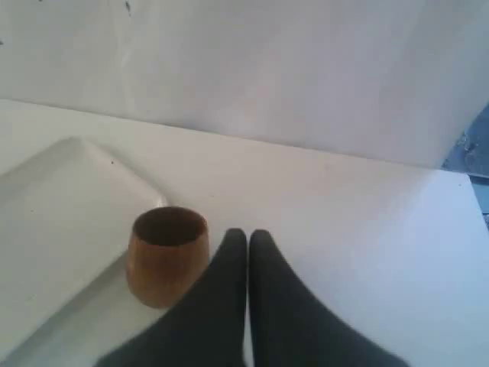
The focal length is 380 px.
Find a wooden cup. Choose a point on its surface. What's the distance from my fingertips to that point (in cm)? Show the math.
Where the fingertips would meet: at (248, 272), depth ≈ 12.0 cm
Wooden cup: at (169, 244), depth ≈ 34.4 cm
Forward = object depth - fingertip depth = 34.4 - 12.0 = 22.4 cm
Right of the fingertips ≈ -6.9 cm
Down from the fingertips ≈ 3.7 cm
Total distance = sqrt(forward^2 + right^2 + down^2) = sqrt(22.4^2 + (-6.9)^2 + 3.7^2) = 23.7 cm
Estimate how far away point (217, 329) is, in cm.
6.6
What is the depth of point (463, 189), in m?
0.514
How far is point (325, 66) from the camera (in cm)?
43.1
